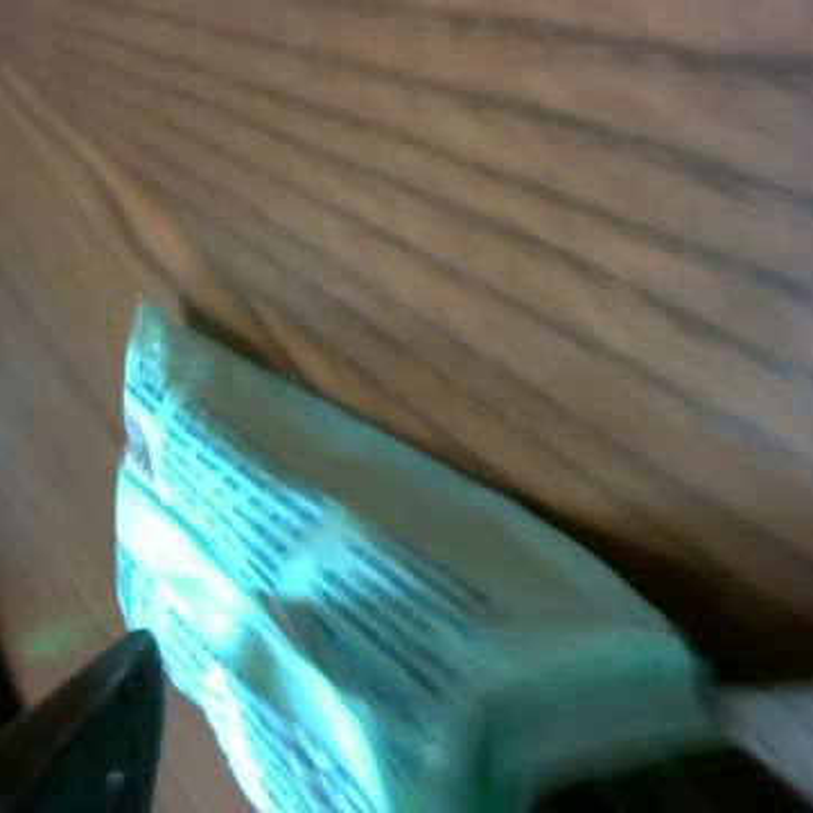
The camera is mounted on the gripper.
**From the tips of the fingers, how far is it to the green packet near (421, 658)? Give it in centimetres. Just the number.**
1.8

